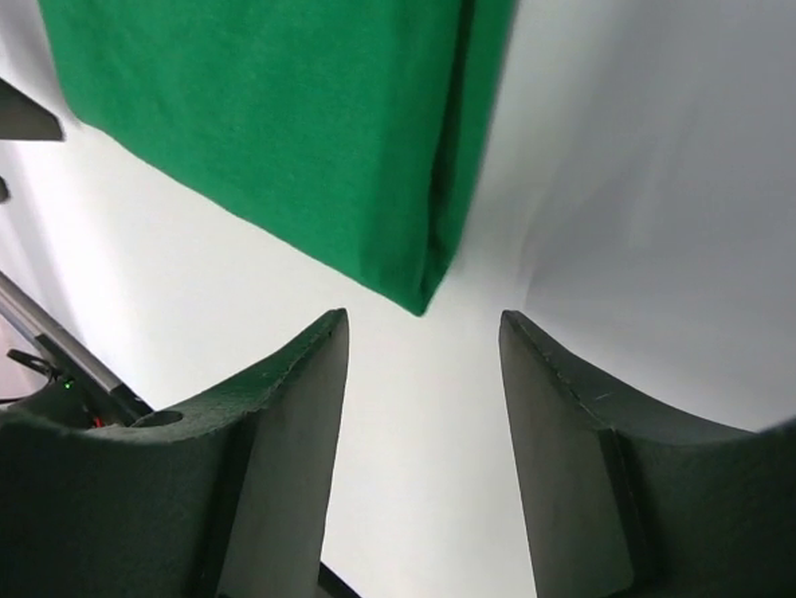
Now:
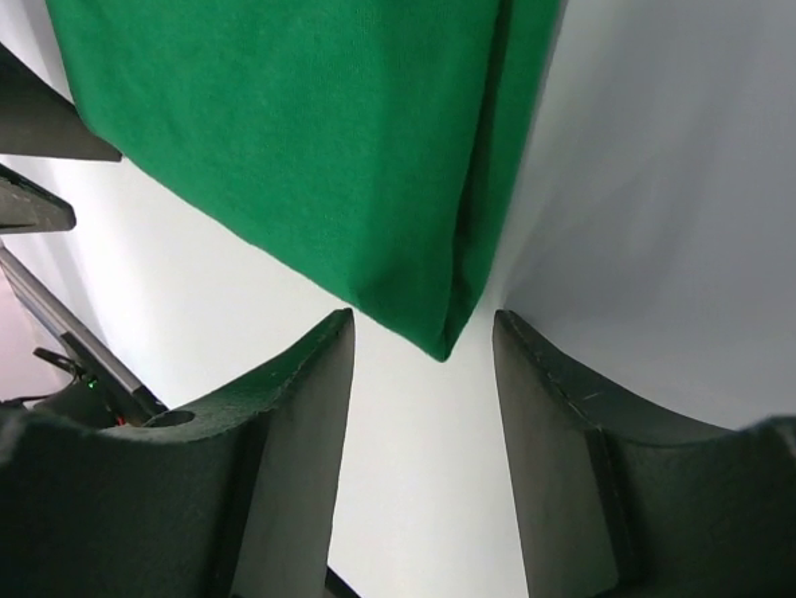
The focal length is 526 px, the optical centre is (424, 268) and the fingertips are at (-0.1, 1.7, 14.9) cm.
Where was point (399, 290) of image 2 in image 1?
[381, 252]
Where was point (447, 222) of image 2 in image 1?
[423, 181]
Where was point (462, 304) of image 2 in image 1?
[437, 261]
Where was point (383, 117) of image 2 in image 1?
[364, 85]
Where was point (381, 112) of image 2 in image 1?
[363, 80]
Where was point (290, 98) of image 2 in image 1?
[278, 71]
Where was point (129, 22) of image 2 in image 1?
[120, 8]
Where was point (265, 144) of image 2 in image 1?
[254, 116]
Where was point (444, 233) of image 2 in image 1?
[421, 193]
